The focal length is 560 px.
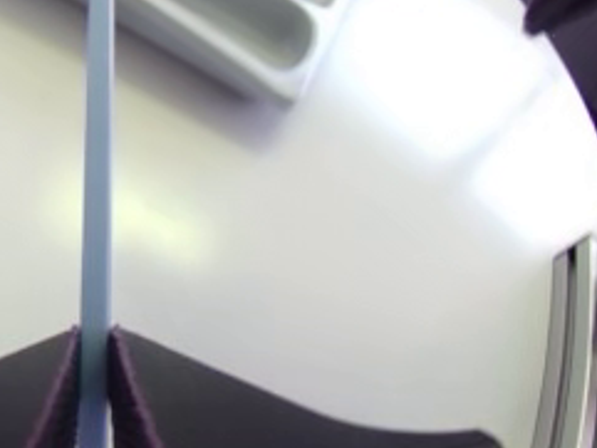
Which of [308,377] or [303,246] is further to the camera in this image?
[303,246]

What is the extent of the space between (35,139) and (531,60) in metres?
0.504

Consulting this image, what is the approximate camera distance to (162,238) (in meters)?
0.256

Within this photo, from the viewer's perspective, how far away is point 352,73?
0.385 meters

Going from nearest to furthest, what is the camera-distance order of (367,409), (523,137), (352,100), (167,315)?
(167,315) < (367,409) < (352,100) < (523,137)

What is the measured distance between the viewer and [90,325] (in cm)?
10.3

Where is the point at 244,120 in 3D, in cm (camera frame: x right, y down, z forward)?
(-3.0, -5.9, 31.6)

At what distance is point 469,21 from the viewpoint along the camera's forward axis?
1.710 ft

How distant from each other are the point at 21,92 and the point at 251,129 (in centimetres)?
12.9

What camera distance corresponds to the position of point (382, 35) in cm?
42.9

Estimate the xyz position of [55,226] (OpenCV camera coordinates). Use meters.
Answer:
(-0.108, 0.001, 0.233)

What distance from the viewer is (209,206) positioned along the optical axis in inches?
10.89

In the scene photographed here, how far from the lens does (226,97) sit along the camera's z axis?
31.8 cm

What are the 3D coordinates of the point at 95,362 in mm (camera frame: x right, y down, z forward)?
(-37, 27, 98)

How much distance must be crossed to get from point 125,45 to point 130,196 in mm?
104

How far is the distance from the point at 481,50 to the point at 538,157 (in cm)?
11.5

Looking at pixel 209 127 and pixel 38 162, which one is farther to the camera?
pixel 209 127

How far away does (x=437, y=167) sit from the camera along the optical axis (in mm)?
377

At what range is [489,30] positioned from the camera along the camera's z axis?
533 millimetres

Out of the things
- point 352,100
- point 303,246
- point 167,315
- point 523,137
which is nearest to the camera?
point 167,315

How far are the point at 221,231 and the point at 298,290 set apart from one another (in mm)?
48

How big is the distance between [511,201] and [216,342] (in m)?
0.261

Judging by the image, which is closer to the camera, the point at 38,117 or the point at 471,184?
the point at 38,117
